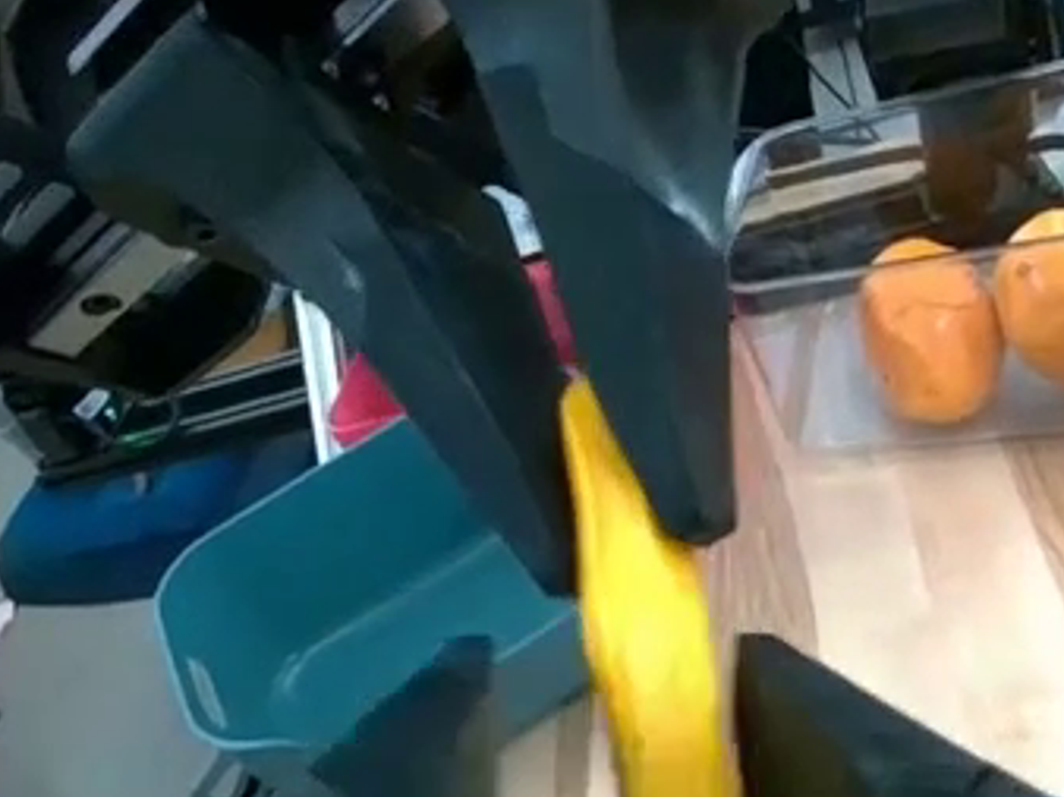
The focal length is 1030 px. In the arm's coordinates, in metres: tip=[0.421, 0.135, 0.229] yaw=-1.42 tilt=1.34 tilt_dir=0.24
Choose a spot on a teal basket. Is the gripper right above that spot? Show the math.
Teal basket: pixel (322, 593)
Spot straight below the gripper: (617, 687)
Error right in the image ≈ -0.182 m
Error up in the image ≈ 0.304 m
Image right, in the arm's axes = (cos(yaw), sin(yaw)) = (cos(-1.42), sin(-1.42)) = (0.150, -0.989)
Image up, in the arm's axes = (-sin(yaw), cos(yaw)) = (0.989, 0.150)
Move = error right · image right + error up · image up = -0.182 · (0.150, -0.989) + 0.304 · (0.989, 0.150) = (0.273, 0.226) m
Target = tip + move = (0.421, 0.135) + (0.273, 0.226) = (0.694, 0.361) m
Length of the move = √(0.273² + 0.226²) = 0.354 m
Lined up (within 0.02 m)? 0.354 ≥ 0.02, so no
